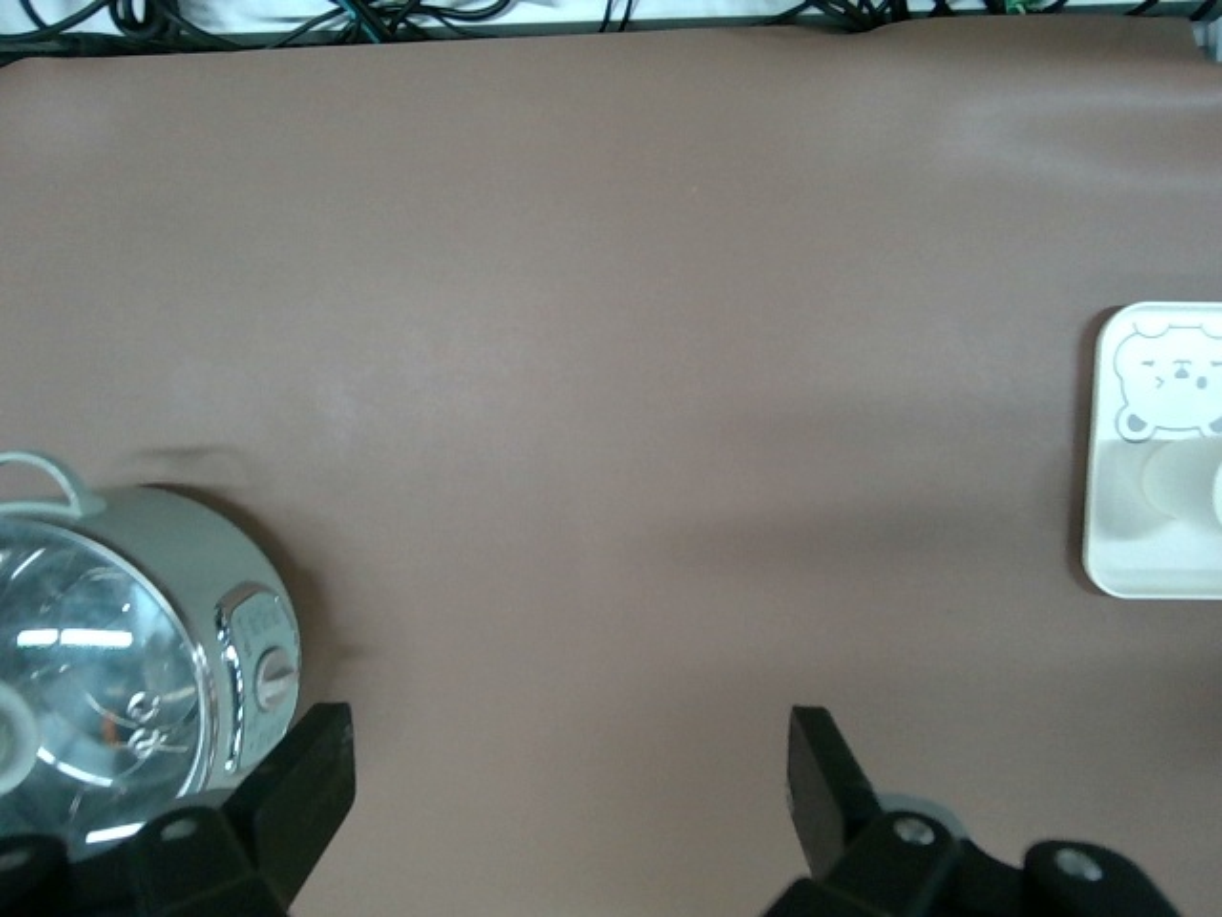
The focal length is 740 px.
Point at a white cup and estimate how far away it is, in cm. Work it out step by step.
Location: (1180, 476)
Endpoints: (1181, 440), (1181, 518)
Span in the image = 518 - 440 = 78 px
Real span ≈ 5.8 cm
Depth = focal length · real span / span in the image = 740 · 5.8 / 78 = 55.0 cm
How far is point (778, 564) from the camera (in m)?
0.56
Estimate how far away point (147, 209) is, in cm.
54.8
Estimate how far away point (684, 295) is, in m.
0.55
